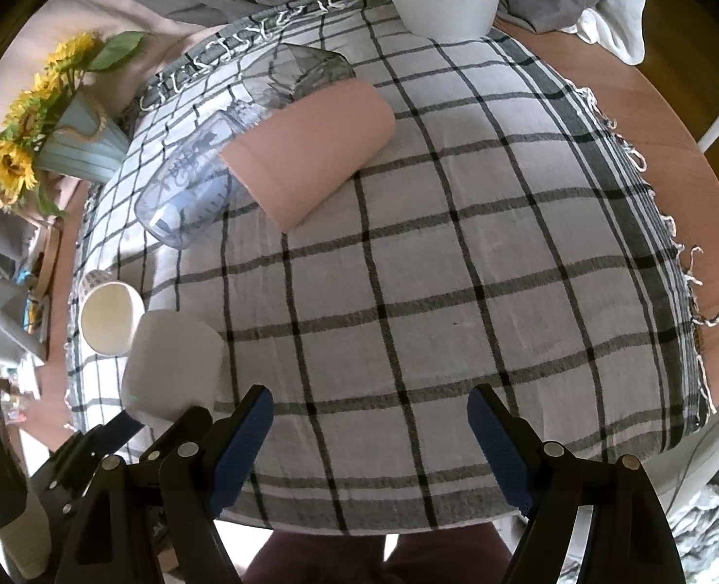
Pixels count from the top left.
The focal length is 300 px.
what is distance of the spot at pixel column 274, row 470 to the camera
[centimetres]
17.1 centimetres

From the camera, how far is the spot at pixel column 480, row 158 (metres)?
0.188 metres

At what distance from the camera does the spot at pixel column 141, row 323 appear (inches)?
6.0 inches

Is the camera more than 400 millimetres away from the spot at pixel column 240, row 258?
no

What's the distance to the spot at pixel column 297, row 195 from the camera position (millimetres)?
167 millimetres

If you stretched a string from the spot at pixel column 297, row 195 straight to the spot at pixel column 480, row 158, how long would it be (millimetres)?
131 millimetres

